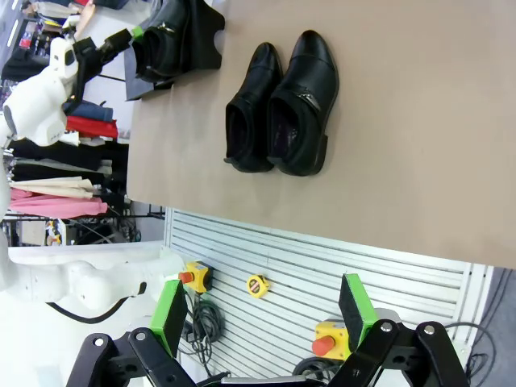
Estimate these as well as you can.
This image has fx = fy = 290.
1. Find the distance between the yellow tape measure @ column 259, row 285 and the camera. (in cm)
74.5 cm
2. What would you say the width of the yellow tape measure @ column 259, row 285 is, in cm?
5.9 cm
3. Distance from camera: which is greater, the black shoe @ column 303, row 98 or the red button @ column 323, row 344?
the red button
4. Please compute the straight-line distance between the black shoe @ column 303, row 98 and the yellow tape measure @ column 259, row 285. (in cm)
49.8 cm
